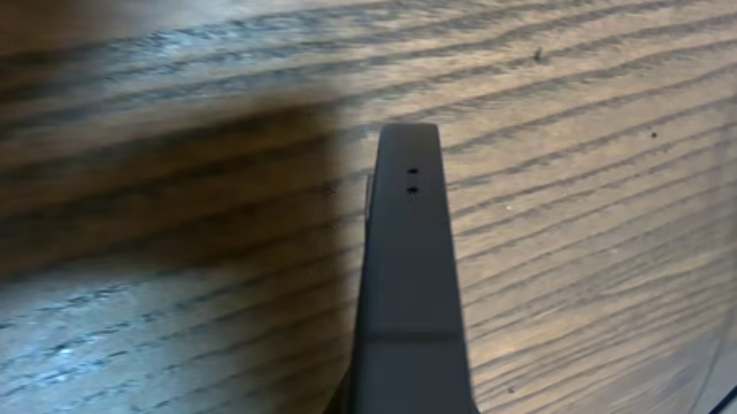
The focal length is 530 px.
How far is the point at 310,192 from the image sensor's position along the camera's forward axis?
3.92 inches

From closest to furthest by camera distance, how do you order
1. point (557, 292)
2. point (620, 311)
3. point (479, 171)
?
point (479, 171)
point (557, 292)
point (620, 311)

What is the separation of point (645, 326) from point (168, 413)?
6.99 inches

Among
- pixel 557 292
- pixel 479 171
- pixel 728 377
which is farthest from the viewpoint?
pixel 728 377

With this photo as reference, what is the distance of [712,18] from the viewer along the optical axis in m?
0.138

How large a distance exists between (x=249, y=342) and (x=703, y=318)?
8.50 inches

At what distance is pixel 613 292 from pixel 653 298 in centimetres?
3.2

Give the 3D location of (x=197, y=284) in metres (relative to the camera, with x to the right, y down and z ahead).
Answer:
(-0.030, 0.014, 0.096)

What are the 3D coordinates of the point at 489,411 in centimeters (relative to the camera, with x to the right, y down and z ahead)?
(3.9, 6.6, 16.6)

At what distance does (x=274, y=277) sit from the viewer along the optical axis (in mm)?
104

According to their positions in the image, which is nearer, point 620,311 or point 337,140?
point 337,140

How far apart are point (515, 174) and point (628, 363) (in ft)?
0.425

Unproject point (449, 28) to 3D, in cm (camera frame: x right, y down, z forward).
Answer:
(1.6, -3.4, 9.9)

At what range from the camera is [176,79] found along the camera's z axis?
0.081 m

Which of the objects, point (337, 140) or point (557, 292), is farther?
point (557, 292)

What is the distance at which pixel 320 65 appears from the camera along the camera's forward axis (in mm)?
90

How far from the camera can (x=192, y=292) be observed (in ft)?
0.316

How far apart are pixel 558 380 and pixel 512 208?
0.087m

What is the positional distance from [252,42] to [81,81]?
0.024 meters

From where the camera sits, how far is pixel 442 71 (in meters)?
0.102

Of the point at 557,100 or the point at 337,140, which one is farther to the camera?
the point at 557,100

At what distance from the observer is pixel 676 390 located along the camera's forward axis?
0.251m

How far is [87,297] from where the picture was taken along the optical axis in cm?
8.8
